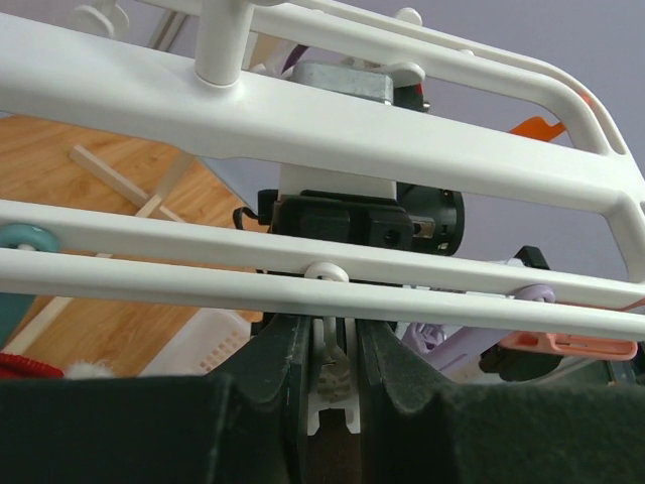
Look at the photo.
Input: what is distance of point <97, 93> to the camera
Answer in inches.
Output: approximately 4.3 inches
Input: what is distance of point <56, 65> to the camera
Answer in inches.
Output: approximately 4.3 inches
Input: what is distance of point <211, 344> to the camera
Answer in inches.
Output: approximately 22.1 inches
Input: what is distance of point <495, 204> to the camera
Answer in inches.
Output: approximately 30.9 inches
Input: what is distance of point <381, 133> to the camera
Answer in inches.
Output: approximately 5.6 inches
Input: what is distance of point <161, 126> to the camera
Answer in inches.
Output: approximately 4.6 inches
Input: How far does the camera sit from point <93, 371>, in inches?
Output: approximately 20.2 inches
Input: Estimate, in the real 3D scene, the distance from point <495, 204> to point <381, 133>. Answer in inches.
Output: approximately 27.9 inches
